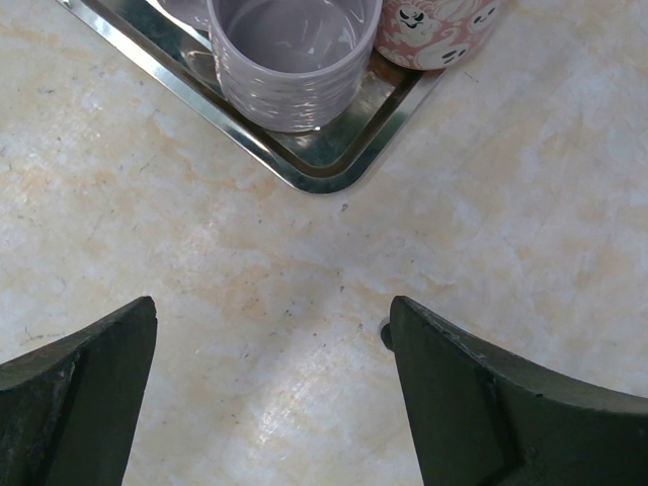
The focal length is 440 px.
Q1. What's the camera depth reading for pixel <310, 459>? Use a full sentence.
A1. Along the camera's viewing axis, pixel <310, 459> is 309 mm out.

Q2. depth from camera for pixel <278, 209>
Use a full sentence.
A2. From where the picture was taken, pixel <278, 209> is about 306 mm away.

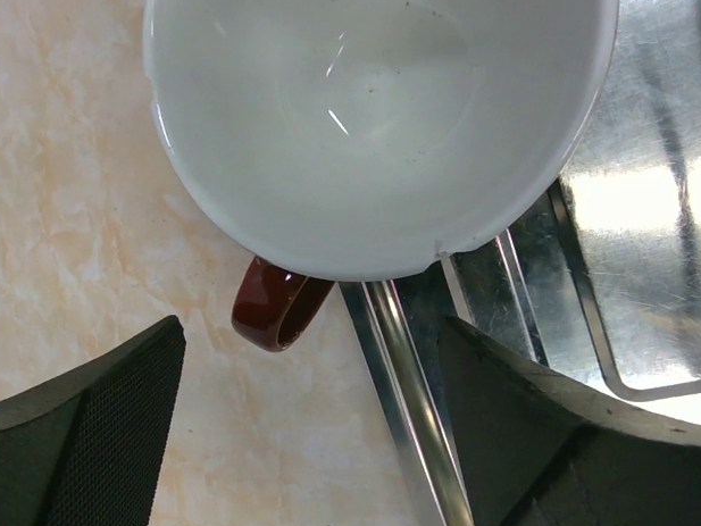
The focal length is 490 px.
Q3. What's the camera depth reading for pixel <691, 152>? Use a full sentence.
A3. Along the camera's viewing axis, pixel <691, 152> is 170 mm out.

Q4. depth from camera for pixel <249, 394>
Use a full sentence.
A4. From where the picture was taken, pixel <249, 394> is about 235 mm away.

